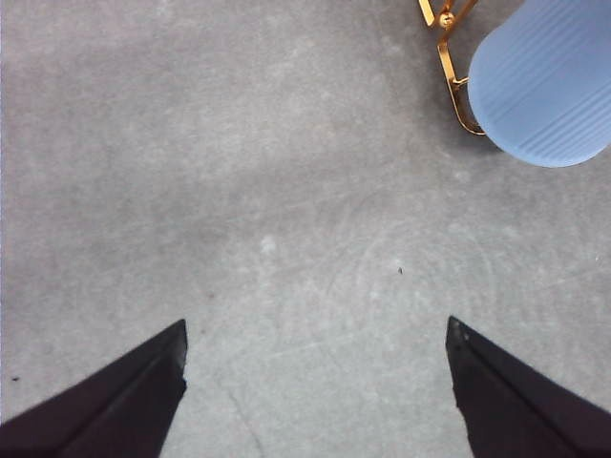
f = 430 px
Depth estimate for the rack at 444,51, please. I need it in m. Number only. 0.274
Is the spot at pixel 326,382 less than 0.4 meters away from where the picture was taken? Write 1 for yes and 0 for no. 1
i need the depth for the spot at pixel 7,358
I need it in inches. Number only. 9.3
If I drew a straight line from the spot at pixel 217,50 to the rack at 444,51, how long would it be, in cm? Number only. 14.2
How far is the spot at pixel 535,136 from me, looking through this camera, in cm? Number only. 20.5
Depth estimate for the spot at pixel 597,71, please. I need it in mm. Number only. 166
